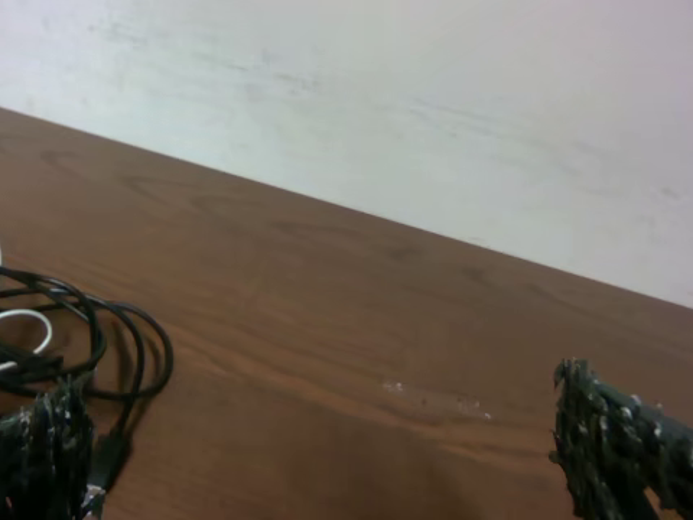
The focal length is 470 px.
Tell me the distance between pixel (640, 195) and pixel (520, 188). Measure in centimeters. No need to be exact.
Looks like 14 cm.
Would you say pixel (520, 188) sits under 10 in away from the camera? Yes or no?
No
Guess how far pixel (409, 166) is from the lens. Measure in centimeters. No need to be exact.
Looks like 60 cm.
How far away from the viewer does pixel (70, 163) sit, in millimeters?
Approximately 549 mm.
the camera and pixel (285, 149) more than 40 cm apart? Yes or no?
Yes
